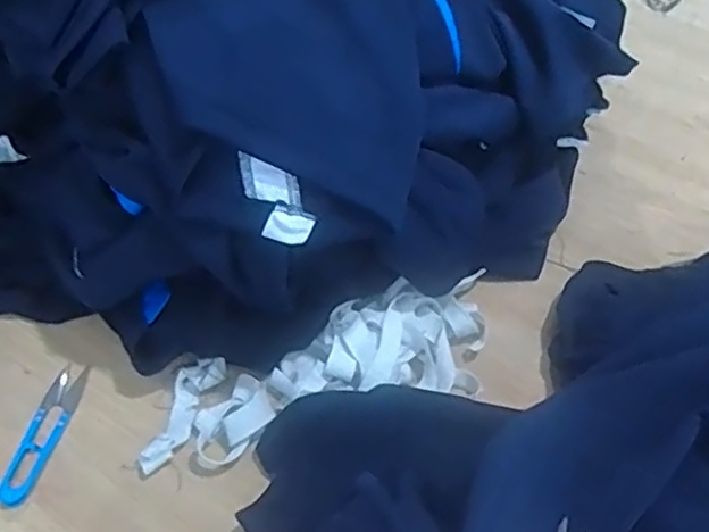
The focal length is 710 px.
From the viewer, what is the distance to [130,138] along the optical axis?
0.487m

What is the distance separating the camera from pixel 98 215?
21.01 inches

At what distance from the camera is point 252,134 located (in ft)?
1.528

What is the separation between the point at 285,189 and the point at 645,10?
643 mm

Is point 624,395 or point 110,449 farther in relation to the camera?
point 110,449

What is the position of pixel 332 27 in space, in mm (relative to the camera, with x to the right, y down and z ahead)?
(-15, -161, 481)

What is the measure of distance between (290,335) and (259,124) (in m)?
0.190

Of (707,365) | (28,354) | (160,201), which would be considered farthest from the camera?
(28,354)

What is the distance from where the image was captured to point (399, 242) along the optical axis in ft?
1.772

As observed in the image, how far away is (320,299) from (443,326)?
4.40 inches

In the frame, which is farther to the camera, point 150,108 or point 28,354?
point 28,354

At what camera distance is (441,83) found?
1.738ft

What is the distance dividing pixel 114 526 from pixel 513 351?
1.142 ft

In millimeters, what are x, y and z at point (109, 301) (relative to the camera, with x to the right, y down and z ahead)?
(-200, 29, 581)

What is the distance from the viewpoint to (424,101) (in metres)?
0.512

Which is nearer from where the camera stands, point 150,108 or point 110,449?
point 150,108

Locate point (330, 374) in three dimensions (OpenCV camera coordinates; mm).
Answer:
(-20, 87, 567)

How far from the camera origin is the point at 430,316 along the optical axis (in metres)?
0.608

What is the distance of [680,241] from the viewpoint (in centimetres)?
68.5

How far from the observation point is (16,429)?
57.3 centimetres

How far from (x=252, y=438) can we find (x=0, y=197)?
296 mm

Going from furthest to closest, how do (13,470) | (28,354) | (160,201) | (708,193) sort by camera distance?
1. (708,193)
2. (28,354)
3. (13,470)
4. (160,201)

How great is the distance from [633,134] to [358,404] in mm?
445
